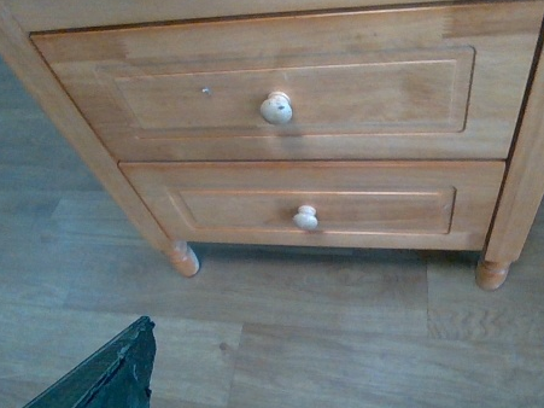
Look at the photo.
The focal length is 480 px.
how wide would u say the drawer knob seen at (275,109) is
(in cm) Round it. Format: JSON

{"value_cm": 2}

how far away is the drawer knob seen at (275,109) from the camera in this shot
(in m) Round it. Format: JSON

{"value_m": 0.37}

